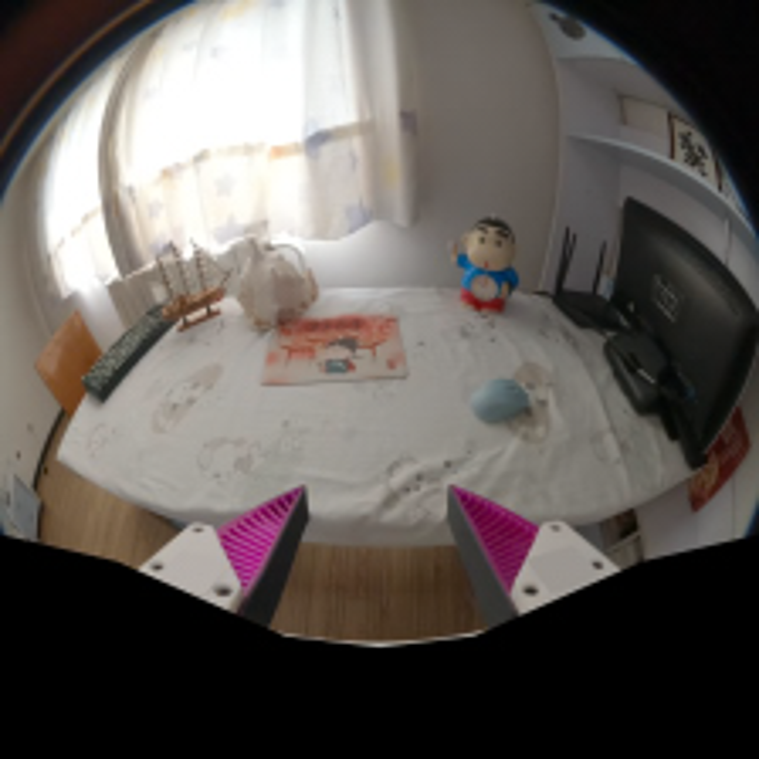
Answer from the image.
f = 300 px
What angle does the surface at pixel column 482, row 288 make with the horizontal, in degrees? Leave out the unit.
89
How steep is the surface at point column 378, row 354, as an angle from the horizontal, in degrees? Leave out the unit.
0
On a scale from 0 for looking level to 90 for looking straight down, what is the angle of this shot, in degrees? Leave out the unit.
45
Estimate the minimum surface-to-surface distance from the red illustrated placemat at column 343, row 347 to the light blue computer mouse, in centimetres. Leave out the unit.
12.7
